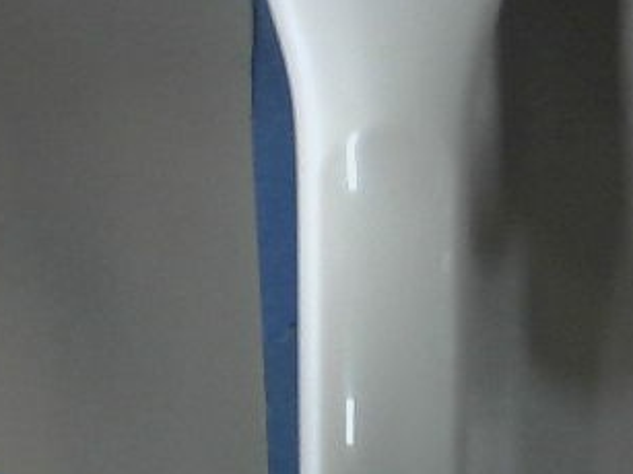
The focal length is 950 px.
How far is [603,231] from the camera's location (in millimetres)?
192

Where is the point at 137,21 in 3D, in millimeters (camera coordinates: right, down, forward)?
(-40, -48, 212)

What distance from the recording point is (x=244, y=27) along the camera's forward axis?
0.670 feet

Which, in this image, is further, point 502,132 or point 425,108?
point 502,132

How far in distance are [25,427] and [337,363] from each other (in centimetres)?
16.2

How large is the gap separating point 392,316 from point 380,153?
0.072ft

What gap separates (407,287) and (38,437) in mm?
170

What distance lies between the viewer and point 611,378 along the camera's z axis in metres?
0.202

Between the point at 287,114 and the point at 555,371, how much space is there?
0.080m

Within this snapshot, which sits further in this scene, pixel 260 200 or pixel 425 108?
pixel 260 200

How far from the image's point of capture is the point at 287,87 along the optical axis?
0.205 metres

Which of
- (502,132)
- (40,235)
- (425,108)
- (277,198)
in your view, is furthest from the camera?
(40,235)

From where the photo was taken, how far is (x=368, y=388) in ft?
0.427

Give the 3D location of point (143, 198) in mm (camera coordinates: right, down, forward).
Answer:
(-41, -9, 227)

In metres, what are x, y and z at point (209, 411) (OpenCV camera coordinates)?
(-0.027, 0.044, 0.241)

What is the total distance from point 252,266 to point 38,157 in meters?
0.060

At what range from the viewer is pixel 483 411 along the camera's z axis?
21.4 cm

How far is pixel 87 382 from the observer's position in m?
0.252

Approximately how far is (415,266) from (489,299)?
3.15 inches

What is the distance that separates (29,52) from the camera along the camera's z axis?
0.224m

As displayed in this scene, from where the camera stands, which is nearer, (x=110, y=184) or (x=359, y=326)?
(x=359, y=326)

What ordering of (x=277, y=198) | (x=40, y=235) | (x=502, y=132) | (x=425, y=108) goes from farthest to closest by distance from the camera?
(x=40, y=235) → (x=277, y=198) → (x=502, y=132) → (x=425, y=108)

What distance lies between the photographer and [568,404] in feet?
0.679
